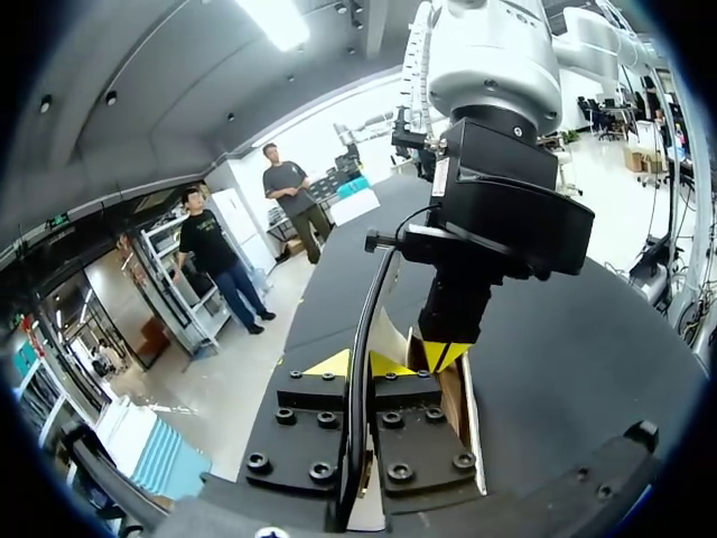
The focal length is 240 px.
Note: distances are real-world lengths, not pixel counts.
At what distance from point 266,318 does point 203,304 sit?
1271 millimetres

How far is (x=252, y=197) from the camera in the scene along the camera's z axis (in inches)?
201.78

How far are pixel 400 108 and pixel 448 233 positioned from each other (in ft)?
0.273

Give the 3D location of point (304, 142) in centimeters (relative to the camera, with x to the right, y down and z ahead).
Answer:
(-127.2, -289.7, 493.4)

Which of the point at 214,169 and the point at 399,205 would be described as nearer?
the point at 399,205

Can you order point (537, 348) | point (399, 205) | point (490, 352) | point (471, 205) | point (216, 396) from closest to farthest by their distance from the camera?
point (471, 205) < point (537, 348) < point (490, 352) < point (399, 205) < point (216, 396)

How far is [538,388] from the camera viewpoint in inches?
7.77

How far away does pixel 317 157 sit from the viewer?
5.005m

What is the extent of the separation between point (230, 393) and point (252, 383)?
0.310m

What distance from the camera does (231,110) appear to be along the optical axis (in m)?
3.758

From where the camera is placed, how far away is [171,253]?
2.815 metres

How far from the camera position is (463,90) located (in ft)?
0.324

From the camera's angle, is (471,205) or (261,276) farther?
(261,276)

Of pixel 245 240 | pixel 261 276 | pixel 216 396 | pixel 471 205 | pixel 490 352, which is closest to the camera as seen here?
pixel 471 205

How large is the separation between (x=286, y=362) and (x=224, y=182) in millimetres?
5753

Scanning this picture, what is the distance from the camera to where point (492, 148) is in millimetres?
99

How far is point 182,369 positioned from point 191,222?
235.5 centimetres

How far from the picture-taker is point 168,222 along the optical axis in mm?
2846

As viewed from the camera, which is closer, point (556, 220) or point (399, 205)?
point (556, 220)

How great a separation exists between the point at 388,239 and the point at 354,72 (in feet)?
19.510

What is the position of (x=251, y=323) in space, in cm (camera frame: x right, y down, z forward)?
(-132.7, 70.6, 268.0)

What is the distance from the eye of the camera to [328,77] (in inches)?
163.38

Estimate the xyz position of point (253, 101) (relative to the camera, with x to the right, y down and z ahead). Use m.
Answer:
(-2.346, -3.699, 3.988)
